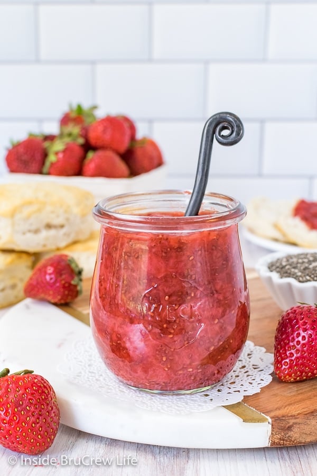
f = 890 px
> What is the depth value of the fresh red strawberry located at <55, 280>?
18.9 inches
> For this photo, is the black metal spoon located at <206, 151> or the biscuit located at <80, 253> closer to the camera?
The black metal spoon
> How do point <247, 117> and the white bowl of strawberries located at <89, 155> compare, which is closer to the camera?
The white bowl of strawberries located at <89, 155>
